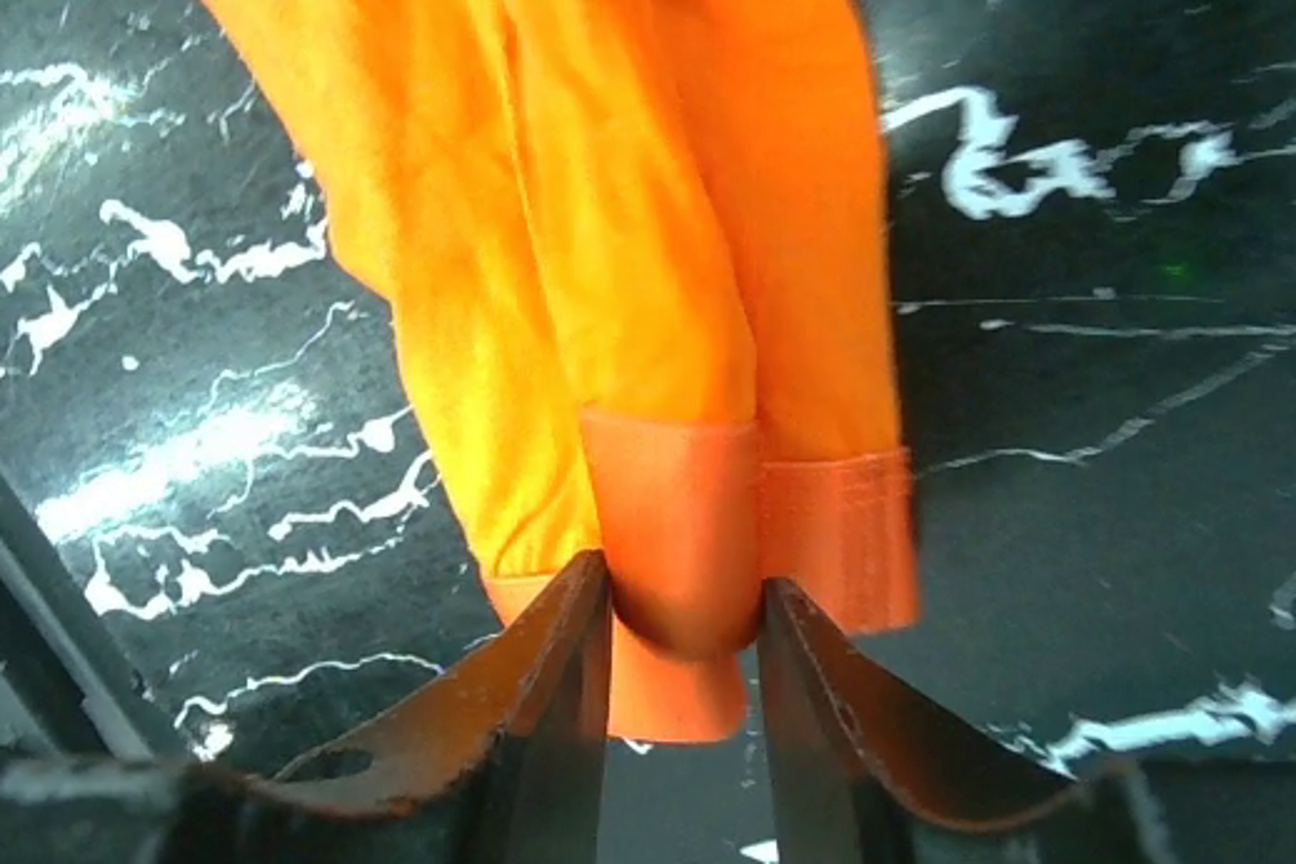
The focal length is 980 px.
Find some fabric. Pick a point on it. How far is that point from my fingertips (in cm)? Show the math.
Where the fingertips would meet: at (674, 597), depth ≈ 14.9 cm
Fabric: at (568, 86), depth ≈ 13.0 cm
Forward = object depth - fingertip depth = 13.0 - 14.9 = -1.9 cm
Right of the fingertips ≈ -1.4 cm
Down from the fingertips ≈ -7.1 cm
Straight-line distance = √(forward² + right² + down²) = √((-1.9)² + (-1.4)² + (-7.1)²) = 7.5 cm
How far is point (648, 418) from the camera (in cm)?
13.6
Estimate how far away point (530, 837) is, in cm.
7.8
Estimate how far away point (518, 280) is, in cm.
15.9
